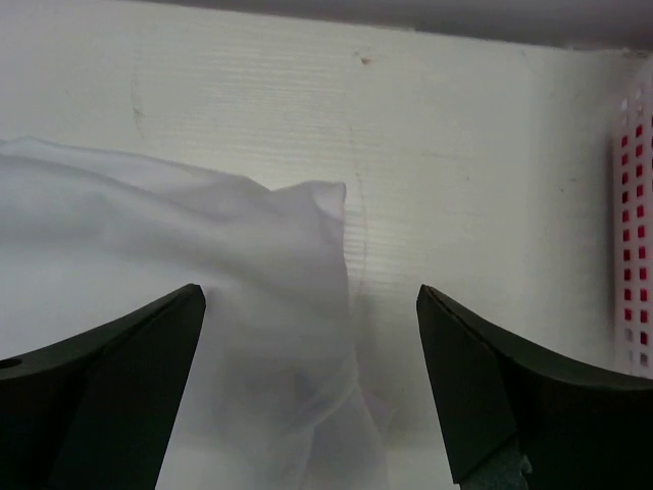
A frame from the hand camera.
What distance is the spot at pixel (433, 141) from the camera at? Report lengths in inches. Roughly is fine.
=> Approx. 9 inches
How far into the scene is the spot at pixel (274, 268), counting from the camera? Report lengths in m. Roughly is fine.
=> Approx. 0.20 meters
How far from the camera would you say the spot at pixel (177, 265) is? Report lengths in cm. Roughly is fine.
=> Approx. 20 centimeters
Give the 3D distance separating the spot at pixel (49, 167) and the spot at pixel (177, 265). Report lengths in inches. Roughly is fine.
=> Approx. 3 inches
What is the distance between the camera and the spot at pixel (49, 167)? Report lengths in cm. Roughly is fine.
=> Approx. 21 centimeters
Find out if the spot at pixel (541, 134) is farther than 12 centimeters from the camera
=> Yes
